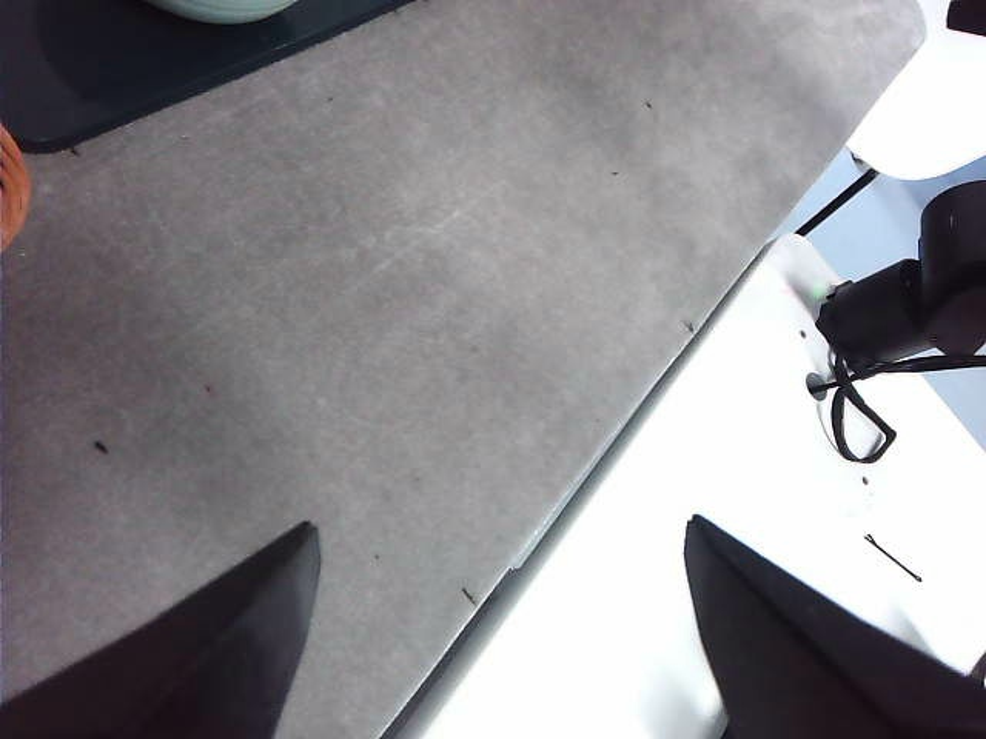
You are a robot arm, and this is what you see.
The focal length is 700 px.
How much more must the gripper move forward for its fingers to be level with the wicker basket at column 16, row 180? 113 mm
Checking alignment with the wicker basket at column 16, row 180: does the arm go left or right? left
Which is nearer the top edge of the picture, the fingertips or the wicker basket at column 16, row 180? the wicker basket at column 16, row 180
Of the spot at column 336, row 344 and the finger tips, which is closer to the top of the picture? the spot at column 336, row 344
